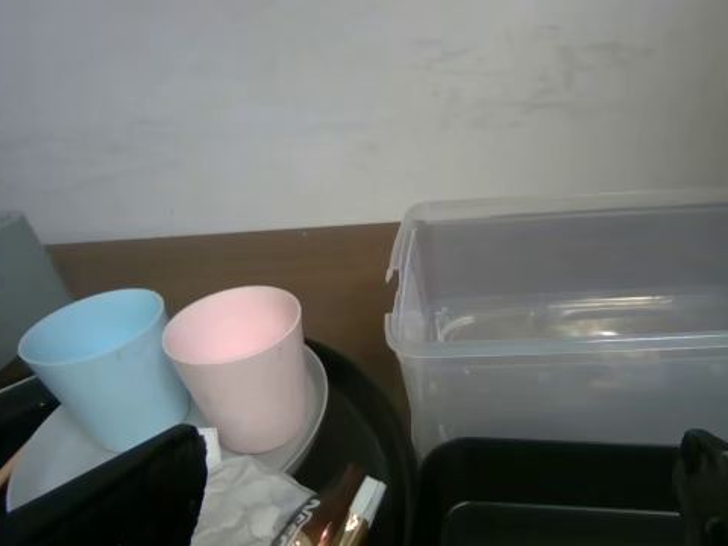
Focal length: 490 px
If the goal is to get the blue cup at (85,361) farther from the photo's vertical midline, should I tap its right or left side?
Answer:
right
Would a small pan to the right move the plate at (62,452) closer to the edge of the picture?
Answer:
yes
